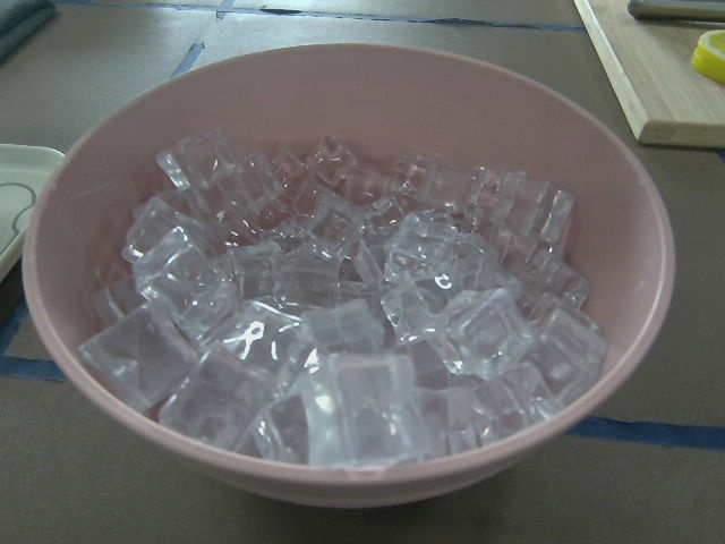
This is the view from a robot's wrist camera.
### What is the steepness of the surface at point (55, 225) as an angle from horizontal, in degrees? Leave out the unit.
81

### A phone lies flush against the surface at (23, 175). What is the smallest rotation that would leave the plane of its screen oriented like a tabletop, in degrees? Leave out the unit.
2

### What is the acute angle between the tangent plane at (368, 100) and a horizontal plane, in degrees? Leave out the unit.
64

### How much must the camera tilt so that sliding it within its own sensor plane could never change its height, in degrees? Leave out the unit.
42

